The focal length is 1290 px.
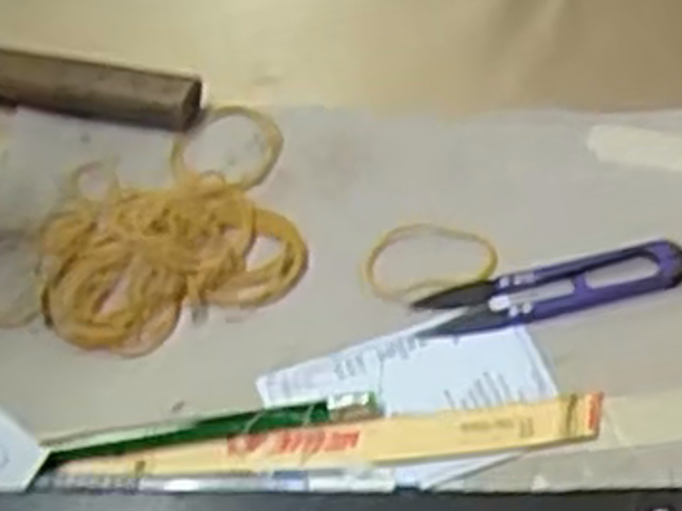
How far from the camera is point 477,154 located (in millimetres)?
520

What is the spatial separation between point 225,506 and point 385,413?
0.084 metres

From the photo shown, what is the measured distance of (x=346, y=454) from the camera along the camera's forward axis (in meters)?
0.434

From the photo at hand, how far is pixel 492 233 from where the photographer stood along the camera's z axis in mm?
496

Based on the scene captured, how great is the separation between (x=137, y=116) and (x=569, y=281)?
7.80 inches

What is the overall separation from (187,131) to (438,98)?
107 mm

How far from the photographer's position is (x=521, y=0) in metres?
0.589

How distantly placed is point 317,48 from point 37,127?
12.6cm

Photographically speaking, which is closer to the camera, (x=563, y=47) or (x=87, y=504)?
(x=87, y=504)

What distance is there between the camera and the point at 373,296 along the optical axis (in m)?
0.477

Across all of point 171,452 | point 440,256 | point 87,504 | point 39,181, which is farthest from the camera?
point 39,181

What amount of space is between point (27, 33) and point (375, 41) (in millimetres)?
152

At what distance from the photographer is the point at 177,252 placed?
1.615 ft

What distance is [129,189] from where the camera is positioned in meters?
0.522

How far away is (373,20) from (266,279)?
0.167m

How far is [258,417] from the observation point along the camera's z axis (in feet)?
1.447

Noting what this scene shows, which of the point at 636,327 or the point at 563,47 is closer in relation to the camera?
the point at 636,327

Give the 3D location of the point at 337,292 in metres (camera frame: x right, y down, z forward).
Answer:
(-0.001, 0.014, 0.479)

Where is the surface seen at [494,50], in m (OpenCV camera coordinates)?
(0.069, -0.092, 0.574)

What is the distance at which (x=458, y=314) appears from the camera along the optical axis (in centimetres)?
46.8

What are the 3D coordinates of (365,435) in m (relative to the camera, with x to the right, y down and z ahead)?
(0.009, 0.061, 0.437)

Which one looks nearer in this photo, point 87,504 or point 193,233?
point 87,504

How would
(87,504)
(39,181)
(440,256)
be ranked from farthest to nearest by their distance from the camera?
(39,181) > (440,256) > (87,504)
